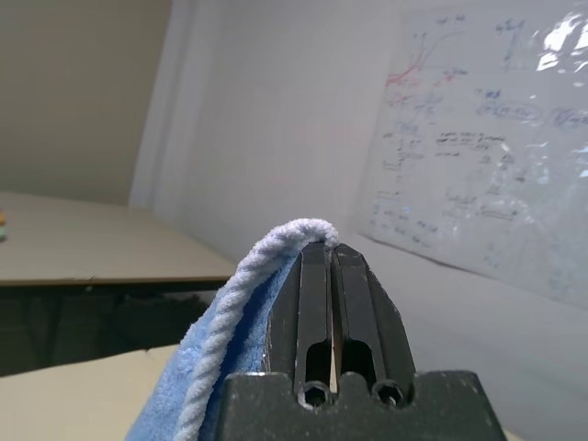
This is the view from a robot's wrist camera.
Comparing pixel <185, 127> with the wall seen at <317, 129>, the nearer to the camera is the wall seen at <317, 129>.
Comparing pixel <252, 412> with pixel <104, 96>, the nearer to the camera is pixel <252, 412>.
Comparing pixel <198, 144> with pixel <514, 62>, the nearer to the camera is pixel <514, 62>.
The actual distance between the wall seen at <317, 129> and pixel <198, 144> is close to 3.0 feet.
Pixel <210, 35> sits 7.3 feet from the camera.
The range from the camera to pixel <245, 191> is 6.4 feet.
